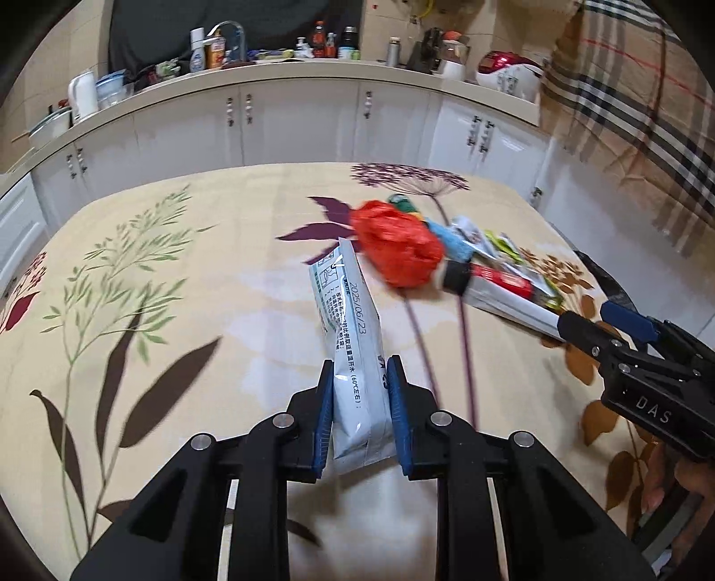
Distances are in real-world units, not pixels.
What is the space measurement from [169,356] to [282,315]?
0.259ft

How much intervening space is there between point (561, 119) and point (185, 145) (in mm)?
1194

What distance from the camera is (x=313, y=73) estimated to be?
2.289 feet

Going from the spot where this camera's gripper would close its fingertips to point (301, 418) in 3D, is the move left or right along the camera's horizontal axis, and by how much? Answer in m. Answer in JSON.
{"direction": "left", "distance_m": 0.019}

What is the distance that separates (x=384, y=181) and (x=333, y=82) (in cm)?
78.4

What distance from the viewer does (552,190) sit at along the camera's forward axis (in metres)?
0.552

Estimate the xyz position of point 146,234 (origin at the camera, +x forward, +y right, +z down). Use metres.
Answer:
(0.215, -0.224, -0.068)

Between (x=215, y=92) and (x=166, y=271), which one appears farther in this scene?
(x=215, y=92)

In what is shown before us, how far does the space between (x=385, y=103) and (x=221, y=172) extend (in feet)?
2.798

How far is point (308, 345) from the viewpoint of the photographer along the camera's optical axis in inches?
6.13

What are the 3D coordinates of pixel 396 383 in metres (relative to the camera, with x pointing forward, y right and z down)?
(0.099, 0.013, 0.031)

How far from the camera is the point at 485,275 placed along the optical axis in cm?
18.2

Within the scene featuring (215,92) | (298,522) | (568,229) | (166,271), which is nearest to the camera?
(298,522)

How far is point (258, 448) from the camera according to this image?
6.4 centimetres

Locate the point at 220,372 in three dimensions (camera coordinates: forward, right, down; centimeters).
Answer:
(13.5, -7.9, 4.1)

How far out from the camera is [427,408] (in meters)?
0.086

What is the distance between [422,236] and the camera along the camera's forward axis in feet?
0.556

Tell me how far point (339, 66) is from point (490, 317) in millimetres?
991

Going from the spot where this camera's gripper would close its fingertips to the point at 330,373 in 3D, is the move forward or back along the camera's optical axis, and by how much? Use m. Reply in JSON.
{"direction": "back", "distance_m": 0.024}

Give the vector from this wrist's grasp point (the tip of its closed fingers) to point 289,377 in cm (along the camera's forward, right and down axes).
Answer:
(1.0, -3.9, 0.7)

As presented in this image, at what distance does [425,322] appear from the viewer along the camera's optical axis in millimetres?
176

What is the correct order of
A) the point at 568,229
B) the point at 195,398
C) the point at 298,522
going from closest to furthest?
the point at 298,522 → the point at 195,398 → the point at 568,229

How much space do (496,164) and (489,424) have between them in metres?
0.859

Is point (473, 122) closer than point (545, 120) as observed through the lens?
No

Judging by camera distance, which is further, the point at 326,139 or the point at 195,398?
the point at 326,139

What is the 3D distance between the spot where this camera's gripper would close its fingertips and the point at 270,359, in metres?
0.054

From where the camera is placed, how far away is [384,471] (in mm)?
112
